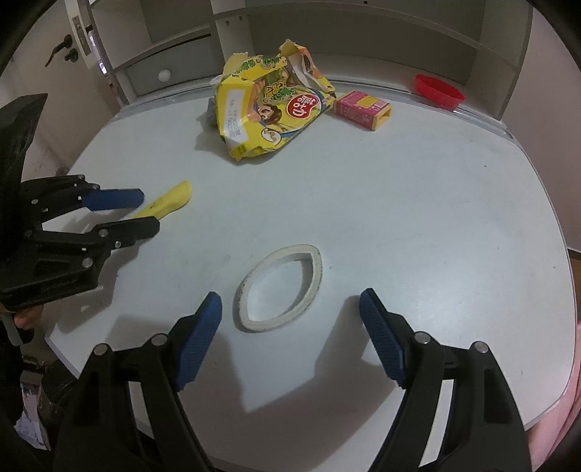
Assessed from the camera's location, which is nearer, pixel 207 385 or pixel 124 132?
pixel 207 385

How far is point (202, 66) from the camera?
280mm

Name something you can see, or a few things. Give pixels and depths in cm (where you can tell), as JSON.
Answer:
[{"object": "red bowl", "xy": [439, 90]}, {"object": "small pink box", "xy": [361, 108], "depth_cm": 18.5}, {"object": "flattened white tape ring", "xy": [281, 288]}]

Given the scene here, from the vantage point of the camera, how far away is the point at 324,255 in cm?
13.6

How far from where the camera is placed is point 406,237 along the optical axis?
138 millimetres

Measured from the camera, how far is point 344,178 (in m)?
0.165

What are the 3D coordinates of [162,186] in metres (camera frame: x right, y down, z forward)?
(-0.122, -0.048, 0.179)

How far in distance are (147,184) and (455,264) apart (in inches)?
10.78

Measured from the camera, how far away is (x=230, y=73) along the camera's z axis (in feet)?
0.502

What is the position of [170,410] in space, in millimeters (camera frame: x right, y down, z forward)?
(-34, 47, 40)

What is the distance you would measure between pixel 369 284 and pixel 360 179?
0.270 feet

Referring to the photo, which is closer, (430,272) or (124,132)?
(430,272)

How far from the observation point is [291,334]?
0.378ft

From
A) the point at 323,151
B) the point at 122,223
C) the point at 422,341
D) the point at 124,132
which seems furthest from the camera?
the point at 124,132

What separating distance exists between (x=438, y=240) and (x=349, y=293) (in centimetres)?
7.7

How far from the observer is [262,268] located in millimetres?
131

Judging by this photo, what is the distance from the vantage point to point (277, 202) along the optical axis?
15.8 cm

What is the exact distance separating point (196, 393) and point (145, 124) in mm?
349
